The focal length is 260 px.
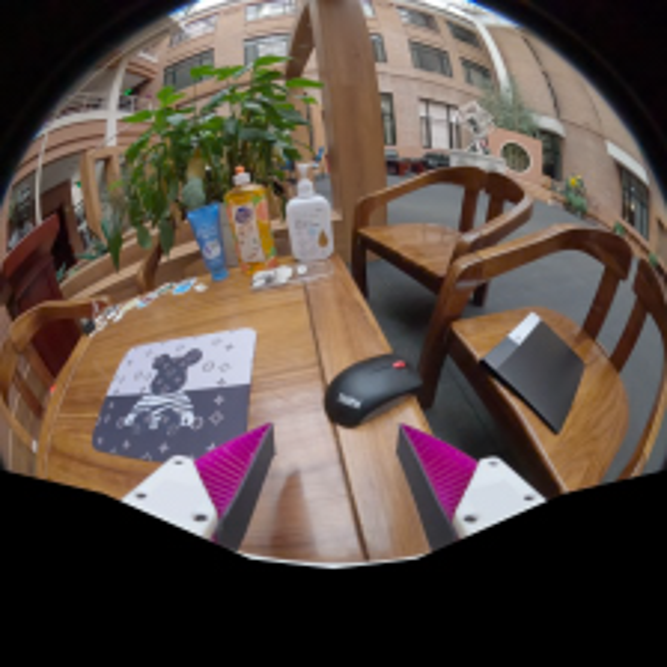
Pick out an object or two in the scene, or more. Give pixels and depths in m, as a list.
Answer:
- dark mouse [373, 385]: 0.235 m
- table [299, 329]: 0.357 m

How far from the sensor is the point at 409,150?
5.485 metres

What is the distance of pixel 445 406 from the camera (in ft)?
2.785

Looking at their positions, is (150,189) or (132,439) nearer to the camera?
(132,439)

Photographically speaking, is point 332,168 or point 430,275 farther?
point 332,168

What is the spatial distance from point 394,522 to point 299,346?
23.3cm

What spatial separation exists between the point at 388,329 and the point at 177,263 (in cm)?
129.8

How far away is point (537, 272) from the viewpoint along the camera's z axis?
1.562 m

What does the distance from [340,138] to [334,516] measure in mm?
1647

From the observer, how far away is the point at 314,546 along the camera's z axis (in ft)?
0.487

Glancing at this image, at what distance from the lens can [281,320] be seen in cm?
37.6

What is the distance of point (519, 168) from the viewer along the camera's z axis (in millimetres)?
4658

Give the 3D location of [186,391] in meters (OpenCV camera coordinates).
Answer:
(-0.181, 0.072, 0.277)

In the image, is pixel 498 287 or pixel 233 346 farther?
pixel 498 287

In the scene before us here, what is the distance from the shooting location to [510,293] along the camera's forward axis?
4.419 ft

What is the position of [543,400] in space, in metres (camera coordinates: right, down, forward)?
(0.403, 0.131, 0.363)

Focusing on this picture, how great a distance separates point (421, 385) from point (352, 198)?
149.1cm

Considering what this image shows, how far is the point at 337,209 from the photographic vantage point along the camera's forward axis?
1.596m
